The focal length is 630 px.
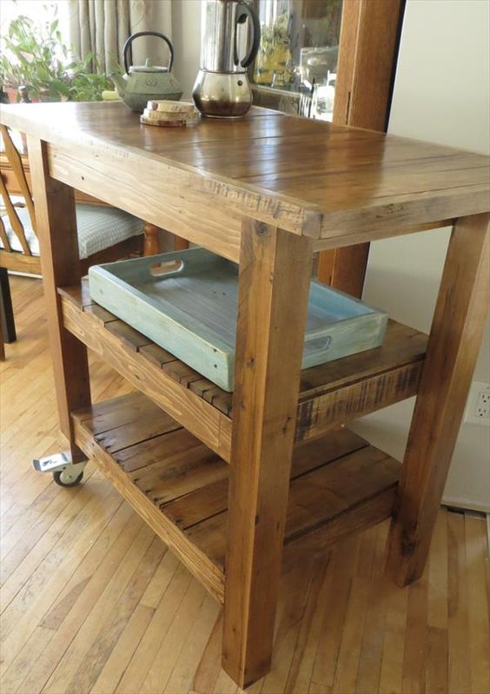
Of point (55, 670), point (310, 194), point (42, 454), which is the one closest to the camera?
point (310, 194)

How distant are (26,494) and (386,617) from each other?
3.03ft

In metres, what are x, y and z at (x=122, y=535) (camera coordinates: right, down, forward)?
(-0.29, 0.45, 1.49)

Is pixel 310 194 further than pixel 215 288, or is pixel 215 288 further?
pixel 215 288

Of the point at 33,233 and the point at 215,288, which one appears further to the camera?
the point at 33,233

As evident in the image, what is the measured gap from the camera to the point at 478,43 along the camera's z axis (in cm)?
120

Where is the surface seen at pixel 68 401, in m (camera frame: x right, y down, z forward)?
(-0.42, 0.13, 1.50)

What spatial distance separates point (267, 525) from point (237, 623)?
0.73ft

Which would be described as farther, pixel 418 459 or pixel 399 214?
pixel 418 459

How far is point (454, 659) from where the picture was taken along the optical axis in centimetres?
123

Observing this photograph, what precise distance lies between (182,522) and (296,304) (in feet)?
1.85

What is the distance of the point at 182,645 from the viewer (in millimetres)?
1228

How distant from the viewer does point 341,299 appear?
1.20 m

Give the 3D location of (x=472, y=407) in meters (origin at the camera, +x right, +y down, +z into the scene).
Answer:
(0.53, 0.14, 1.47)

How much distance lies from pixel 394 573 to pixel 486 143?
3.05 feet

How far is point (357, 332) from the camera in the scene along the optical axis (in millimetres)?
1090

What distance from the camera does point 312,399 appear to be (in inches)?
38.1

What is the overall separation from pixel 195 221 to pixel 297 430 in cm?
35

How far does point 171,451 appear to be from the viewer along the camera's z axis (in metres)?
1.40

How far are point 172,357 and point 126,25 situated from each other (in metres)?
1.75

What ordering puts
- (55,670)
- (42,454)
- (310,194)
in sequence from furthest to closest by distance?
(42,454) → (55,670) → (310,194)

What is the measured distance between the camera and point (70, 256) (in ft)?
4.58

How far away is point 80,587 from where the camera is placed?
4.42 feet
